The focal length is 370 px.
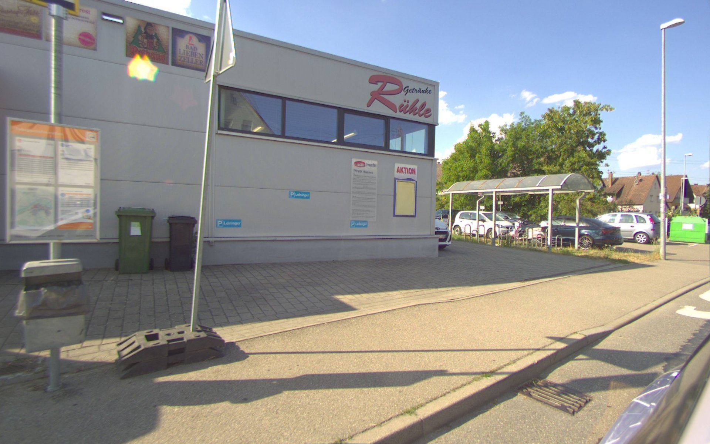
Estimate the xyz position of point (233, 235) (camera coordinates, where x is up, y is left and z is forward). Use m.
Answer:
(-0.35, 2.41, 7.55)

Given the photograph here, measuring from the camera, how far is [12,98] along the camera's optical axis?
586 centimetres

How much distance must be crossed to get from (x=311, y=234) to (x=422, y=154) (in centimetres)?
375

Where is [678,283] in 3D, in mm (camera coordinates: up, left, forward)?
(-1419, -7388, 8257)

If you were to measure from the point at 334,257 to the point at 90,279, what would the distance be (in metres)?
4.73

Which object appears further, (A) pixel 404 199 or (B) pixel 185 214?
(A) pixel 404 199

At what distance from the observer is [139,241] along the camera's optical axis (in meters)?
6.09

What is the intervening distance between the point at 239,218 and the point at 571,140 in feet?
117

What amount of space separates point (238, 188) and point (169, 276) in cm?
236

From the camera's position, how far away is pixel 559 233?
16.7m

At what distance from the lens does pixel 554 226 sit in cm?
1699

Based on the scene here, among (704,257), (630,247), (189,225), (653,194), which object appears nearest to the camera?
(189,225)

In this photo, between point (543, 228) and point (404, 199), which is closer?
point (404, 199)

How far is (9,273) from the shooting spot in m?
5.42

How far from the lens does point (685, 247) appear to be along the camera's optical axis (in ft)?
55.2

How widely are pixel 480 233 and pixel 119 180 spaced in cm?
1672

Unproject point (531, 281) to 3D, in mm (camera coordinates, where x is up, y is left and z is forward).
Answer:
(-1313, -3882, 7853)

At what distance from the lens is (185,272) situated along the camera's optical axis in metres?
6.25

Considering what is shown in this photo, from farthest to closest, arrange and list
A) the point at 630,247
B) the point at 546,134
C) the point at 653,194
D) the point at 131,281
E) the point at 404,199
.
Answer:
1. the point at 653,194
2. the point at 546,134
3. the point at 630,247
4. the point at 404,199
5. the point at 131,281

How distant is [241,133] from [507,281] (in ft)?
20.9

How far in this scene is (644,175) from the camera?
69268 mm

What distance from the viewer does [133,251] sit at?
6.03 m

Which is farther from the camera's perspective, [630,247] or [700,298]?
[630,247]
